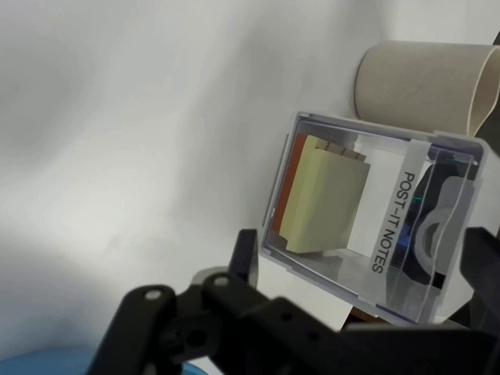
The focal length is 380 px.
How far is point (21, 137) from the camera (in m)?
0.155
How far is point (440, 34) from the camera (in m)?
0.458
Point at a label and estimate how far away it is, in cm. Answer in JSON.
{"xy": [400, 199], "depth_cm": 22.5}
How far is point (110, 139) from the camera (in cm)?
18.4
